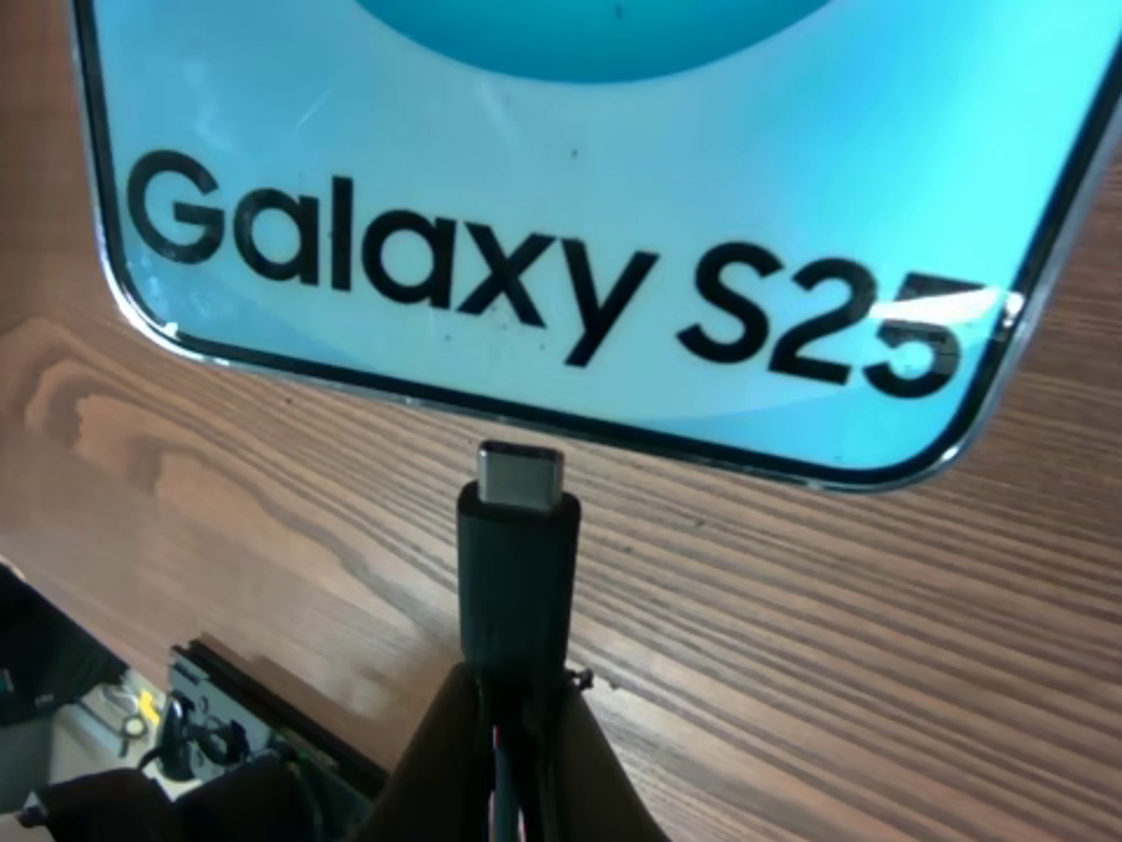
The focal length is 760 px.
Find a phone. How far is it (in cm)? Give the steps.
Pixel: (662, 225)
Opposite edges: (101, 245), (1071, 245)
Apparent span = 1071 − 101 = 970 px
True span ≈ 6.8 cm
Depth = focal length × true span ÷ apparent span = 760 × 6.8 ÷ 970 = 5.3 cm
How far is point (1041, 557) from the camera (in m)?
0.24
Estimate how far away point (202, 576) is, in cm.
50.9
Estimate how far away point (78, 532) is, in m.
0.61
